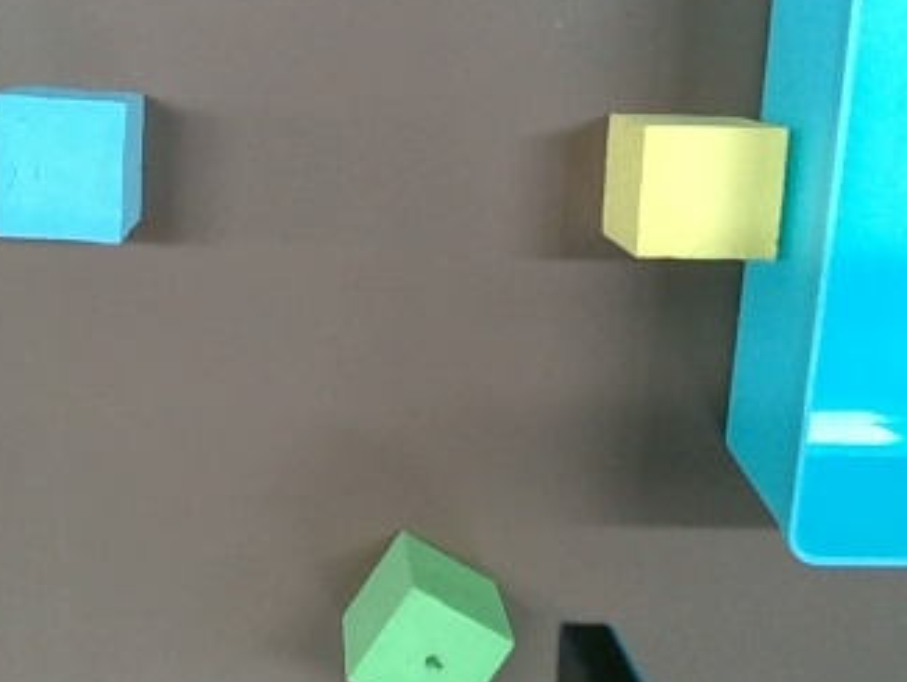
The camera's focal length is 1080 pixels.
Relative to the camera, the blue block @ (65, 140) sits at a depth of 47.0 centimeters.
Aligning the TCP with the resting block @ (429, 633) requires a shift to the right.
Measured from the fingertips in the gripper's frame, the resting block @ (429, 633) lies 6.6 centimeters right, 16.4 centimeters down and 33.9 centimeters forward.
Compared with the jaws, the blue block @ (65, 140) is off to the left.
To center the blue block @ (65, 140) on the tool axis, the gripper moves 9.8 centimeters left and 7.3 centimeters up.
